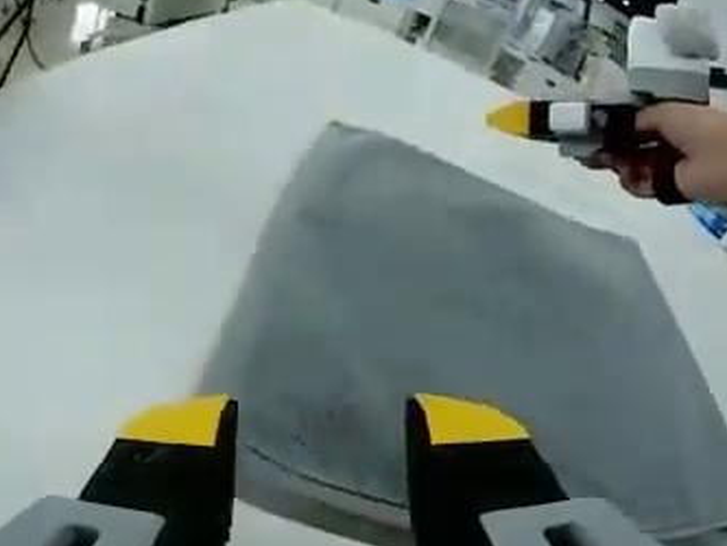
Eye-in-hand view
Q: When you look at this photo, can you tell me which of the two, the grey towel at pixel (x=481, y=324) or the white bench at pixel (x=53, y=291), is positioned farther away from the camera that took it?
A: The grey towel
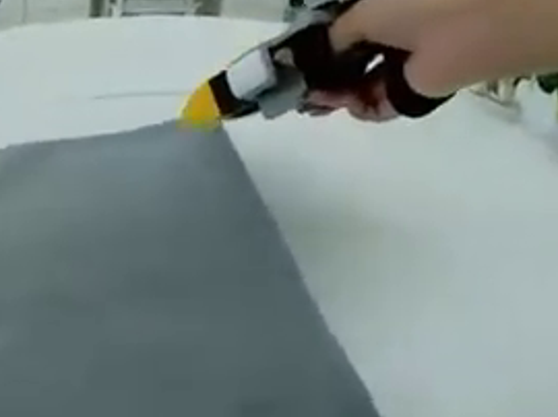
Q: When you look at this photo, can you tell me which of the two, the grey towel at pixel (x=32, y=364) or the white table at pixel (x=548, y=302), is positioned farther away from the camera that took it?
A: The white table
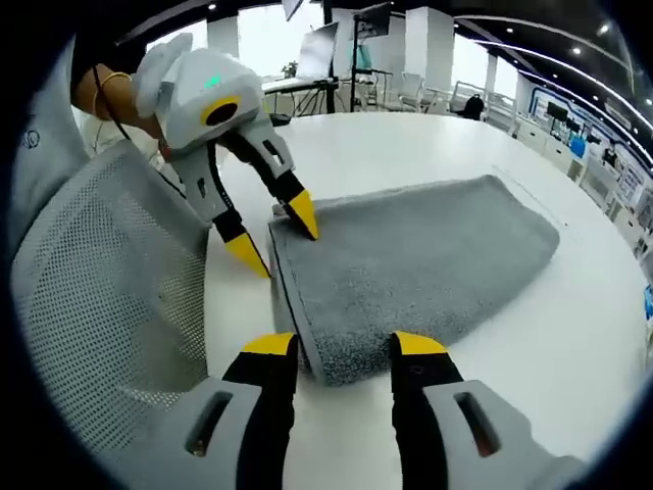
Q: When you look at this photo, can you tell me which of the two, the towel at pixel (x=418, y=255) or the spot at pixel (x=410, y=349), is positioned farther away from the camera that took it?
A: The towel at pixel (x=418, y=255)
